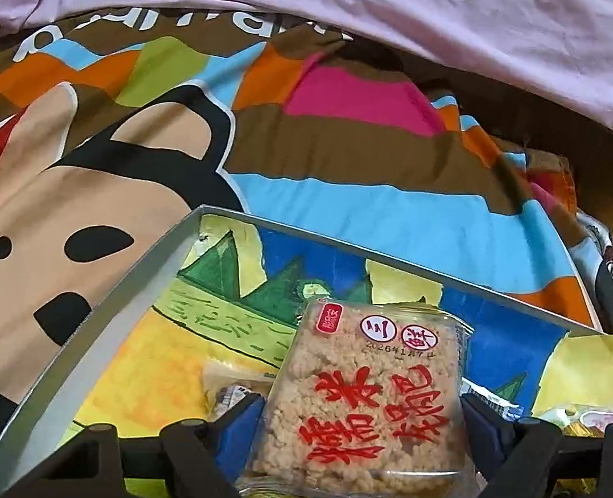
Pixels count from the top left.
The vector from the surface at (354, 24) to the surface at (151, 474) has a length of 0.450m.
In this image, the depth of the surface at (151, 474) is roughly 0.084m.
The z-distance from the camera to the surface at (555, 414) is 0.215m.
In this image, the depth of the surface at (583, 97) is roughly 0.389m.
Of the two, the surface at (329, 144) and the surface at (354, 24), the one nearest the camera is the surface at (329, 144).
The camera sees the surface at (410, 366) at a depth of 0.150m.
